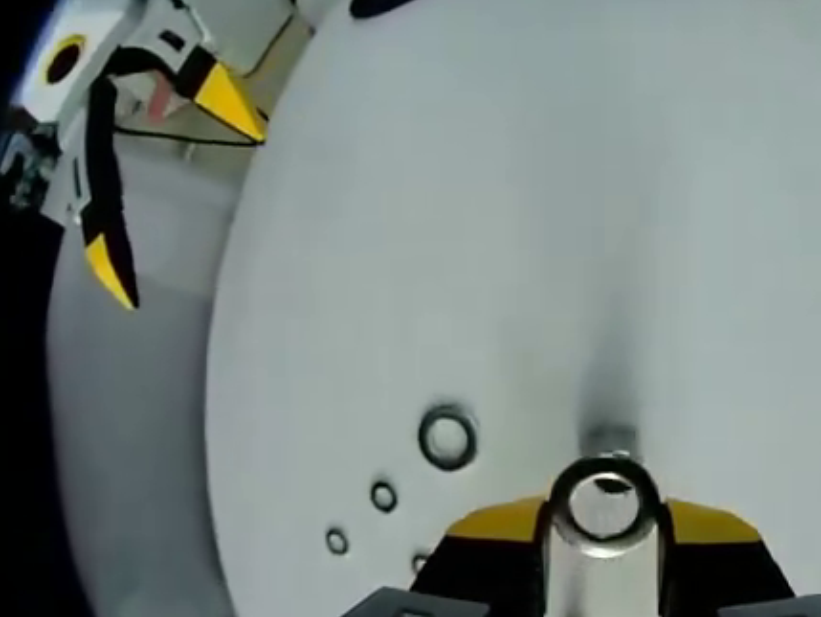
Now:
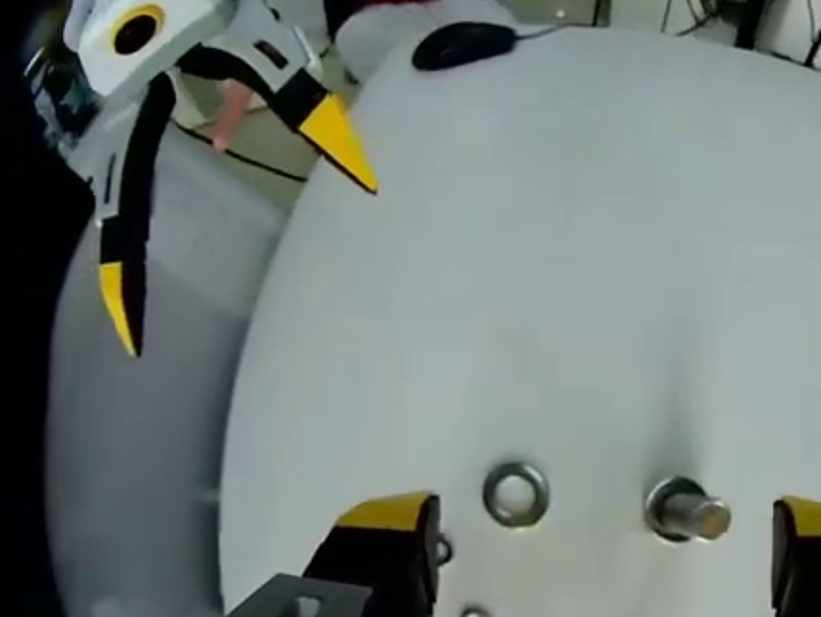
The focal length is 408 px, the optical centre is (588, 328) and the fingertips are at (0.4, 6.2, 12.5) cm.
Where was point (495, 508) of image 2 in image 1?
[430, 450]
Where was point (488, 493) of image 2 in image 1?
[423, 436]
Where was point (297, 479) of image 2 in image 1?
[266, 446]
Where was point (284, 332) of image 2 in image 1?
[242, 304]
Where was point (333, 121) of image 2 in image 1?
[223, 88]
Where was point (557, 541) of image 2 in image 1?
[492, 482]
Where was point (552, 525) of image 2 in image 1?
[485, 467]
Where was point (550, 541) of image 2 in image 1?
[484, 482]
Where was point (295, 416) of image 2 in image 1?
[258, 385]
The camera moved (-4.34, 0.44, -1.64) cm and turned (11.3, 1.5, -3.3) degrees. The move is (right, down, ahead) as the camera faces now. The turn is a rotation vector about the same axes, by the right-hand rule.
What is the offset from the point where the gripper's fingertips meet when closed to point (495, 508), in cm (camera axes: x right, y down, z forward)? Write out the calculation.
Match in image 1: (430, 450)
Lens distortion: noticeable, but triangulation still works here
With the camera's turn undone = (430, 450) rotated by (-11.3, -1.5, 3.3) degrees = (394, 536)
Disparity in x = 394 - 495 = -101 px
Pixels from centre = 394 - 588 = -194 px
Depth = (focal length * move right - pixels from centre * move ahead) / disparity = (408 * (-4.34) - (-194) * (-1.64)) / (-101) = (-1770.72 - 318.16) / (-101) = -2088.88 / (-101) = 20.7 cm
Right of the camera: about -5.1 cm
Down from the camera: about 10.0 cm
Offset = (right, down, depth) - fingertips = (-5.1, 10.0, 20.7) - (0.4, 6.2, 12.5) = (-5.5, 3.8, 8.2) cm
Between the fingers? no
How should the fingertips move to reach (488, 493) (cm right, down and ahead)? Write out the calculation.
Match in image 1: (423, 436)
Lens distortion: too large to triangulate
Estimated depth: about 20.1 cm
Right of the camera: about -5.3 cm
Down from the camera: about 8.8 cm
Offset = (right, down, depth) - fingertips = (-5.3, 8.8, 20.1) - (0.4, 6.2, 12.5) = (-5.7, 2.6, 7.6) cm
Between the fingers? no
